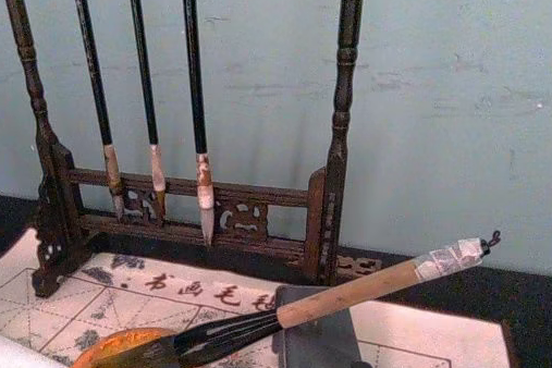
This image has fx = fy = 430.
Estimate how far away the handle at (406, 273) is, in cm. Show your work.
Real size ≈ 11.3 cm
Edge pixels: (278, 316), (482, 248)
Size in pixels = √((482 − 278)² + (316 − 248)²) = 215 px
Depth = focal length × real size / size in pixels = 430 × 11.3 / 215 = 22.6 cm
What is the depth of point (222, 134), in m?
0.454
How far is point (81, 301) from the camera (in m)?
0.393
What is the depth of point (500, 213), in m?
0.395
